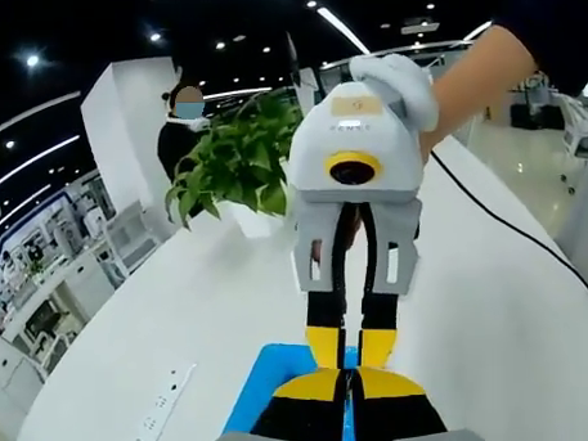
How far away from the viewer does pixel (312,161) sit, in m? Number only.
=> 0.133
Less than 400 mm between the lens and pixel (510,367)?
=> Yep
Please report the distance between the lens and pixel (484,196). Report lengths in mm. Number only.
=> 495
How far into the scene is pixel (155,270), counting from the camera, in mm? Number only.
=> 798
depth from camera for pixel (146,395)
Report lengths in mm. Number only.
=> 322
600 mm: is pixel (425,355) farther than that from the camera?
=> Nope
